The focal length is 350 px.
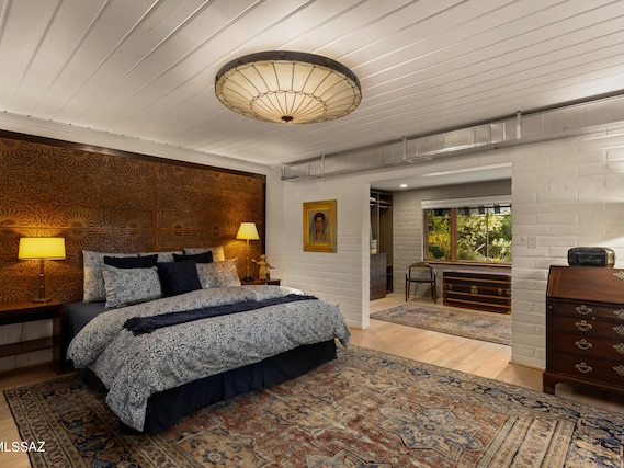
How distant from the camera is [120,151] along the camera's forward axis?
398 cm

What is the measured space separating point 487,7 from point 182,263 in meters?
3.35

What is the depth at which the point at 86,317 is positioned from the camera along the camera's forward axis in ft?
9.64

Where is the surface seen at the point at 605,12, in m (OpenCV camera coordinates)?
(1.49, -1.12, 1.83)

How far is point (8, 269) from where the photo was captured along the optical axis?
3201 millimetres

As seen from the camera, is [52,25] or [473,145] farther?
[473,145]

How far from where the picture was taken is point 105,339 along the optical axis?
253 cm

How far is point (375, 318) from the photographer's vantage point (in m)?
5.52

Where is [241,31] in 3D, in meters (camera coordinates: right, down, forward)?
(-0.40, -1.14, 1.94)

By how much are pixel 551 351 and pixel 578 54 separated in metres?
2.21

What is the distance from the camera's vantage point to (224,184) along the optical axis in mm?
5049

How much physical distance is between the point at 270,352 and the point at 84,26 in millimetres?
2484

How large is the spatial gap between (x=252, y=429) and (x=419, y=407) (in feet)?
4.06

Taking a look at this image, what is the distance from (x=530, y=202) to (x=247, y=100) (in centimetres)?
293

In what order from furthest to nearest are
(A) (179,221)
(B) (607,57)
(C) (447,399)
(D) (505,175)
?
(D) (505,175)
(A) (179,221)
(C) (447,399)
(B) (607,57)

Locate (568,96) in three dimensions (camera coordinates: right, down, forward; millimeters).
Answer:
(2115, -1133, 2968)

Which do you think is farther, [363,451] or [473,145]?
[473,145]

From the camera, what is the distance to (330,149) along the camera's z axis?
474 cm

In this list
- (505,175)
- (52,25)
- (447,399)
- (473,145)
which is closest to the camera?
(52,25)

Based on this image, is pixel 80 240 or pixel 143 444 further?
pixel 80 240

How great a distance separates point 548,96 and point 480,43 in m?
1.28

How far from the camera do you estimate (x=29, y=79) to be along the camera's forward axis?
2.53 m

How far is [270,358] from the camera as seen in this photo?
2960 mm
